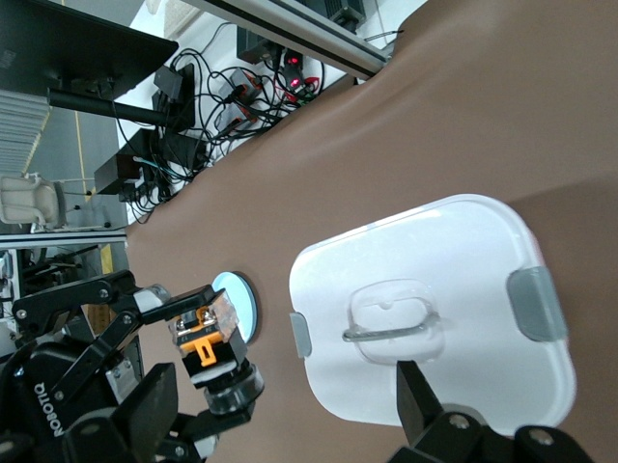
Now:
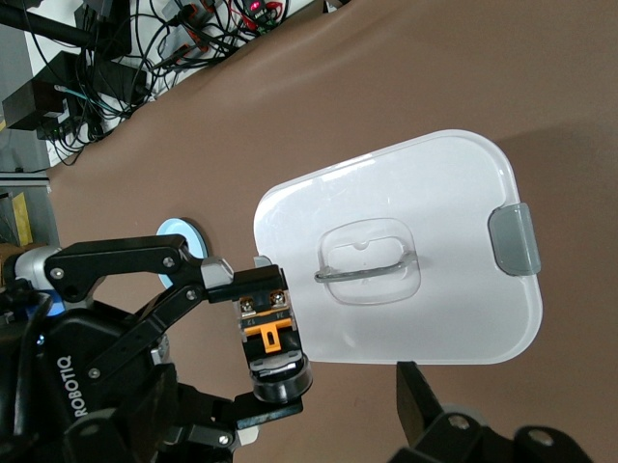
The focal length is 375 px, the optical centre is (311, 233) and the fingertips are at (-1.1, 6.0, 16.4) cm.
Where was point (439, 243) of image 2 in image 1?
[461, 305]
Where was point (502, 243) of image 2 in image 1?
[522, 307]
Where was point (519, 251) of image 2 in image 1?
[539, 316]
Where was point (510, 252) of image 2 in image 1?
[531, 316]
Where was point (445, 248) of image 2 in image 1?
[466, 310]
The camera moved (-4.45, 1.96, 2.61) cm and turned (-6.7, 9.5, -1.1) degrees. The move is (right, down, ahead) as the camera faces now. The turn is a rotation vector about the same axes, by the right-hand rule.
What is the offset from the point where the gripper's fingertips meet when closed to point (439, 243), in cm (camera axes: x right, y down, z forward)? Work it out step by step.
In image 1: (461, 305)
Lens distortion: small
Corrected for the turn = (461, 305) rotated by (6.7, -9.5, 1.1) degrees = (390, 260)
Disparity in x = 390 - 439 = -49 px
Pixels from centre = 390 - 311 = 79 px
Depth = (focal length * move right - pixels from centre * move ahead) / disparity = (375 * (-4.45) - 79 * 2.61) / (-49) = (-1668.75 - 206.19) / (-49) = -1874.94 / (-49) = 38.3 cm
Right of the camera = (x - centre x) * depth / focal length = (439 - 311) * 38.3 / 375 = 13.1 cm
Down from the camera = (y - centre y) * depth / focal length = (243 - 233) * 38.3 / 375 = 1.0 cm
From the fingertips = (right, down, depth) - fingertips = (13.1, 1.0, 38.3) - (-1.1, 6.0, 16.4) = (14.2, -5.0, 21.9) cm
Between the fingers? no
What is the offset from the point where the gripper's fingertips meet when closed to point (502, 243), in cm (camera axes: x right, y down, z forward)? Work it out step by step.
In image 1: (522, 307)
Lens distortion: small
Corrected for the turn = (522, 307) rotated by (6.7, -9.5, 1.1) degrees = (443, 262)
Disparity in x = 443 - 502 = -59 px
Pixels from centre = 443 - 311 = 132 px
Depth = (focal length * move right - pixels from centre * move ahead) / disparity = (375 * (-4.45) - 132 * 2.61) / (-59) = (-1668.75 - 344.52) / (-59) = -2013.27 / (-59) = 34.1 cm
Right of the camera: about 17.5 cm
Down from the camera: about 1.0 cm
From the fingertips = (right, down, depth) - fingertips = (17.5, 1.0, 34.1) - (-1.1, 6.0, 16.4) = (18.6, -5.0, 17.7) cm
Between the fingers? no
